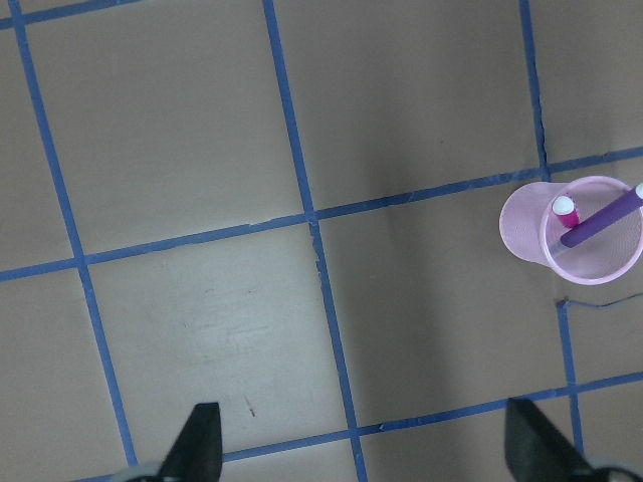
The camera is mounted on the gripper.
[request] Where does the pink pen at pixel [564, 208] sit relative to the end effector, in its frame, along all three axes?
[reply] 17.3 cm right, then 6.1 cm up, then 21.3 cm forward
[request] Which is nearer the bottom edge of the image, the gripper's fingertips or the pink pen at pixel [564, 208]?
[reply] the gripper's fingertips
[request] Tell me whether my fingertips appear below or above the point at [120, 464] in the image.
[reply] above
